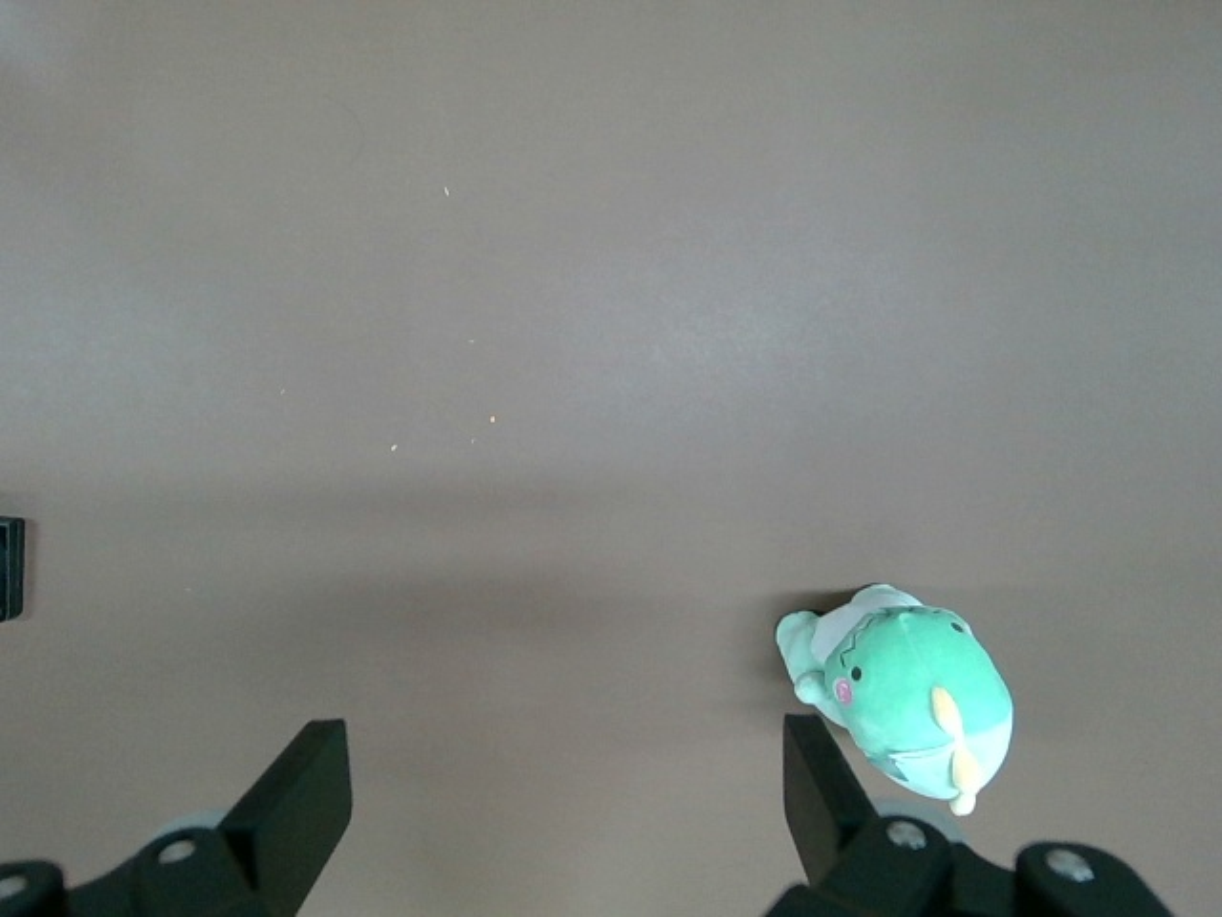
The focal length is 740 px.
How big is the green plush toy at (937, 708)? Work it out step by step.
Physical size ~ 14.9 cm
Edges: (829, 613), (1000, 763)
Size in the image = sqrt((1000 - 829)**2 + (763 - 613)**2) = 227 px
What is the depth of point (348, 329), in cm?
57.9
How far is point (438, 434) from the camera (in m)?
0.586
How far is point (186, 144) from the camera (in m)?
0.567
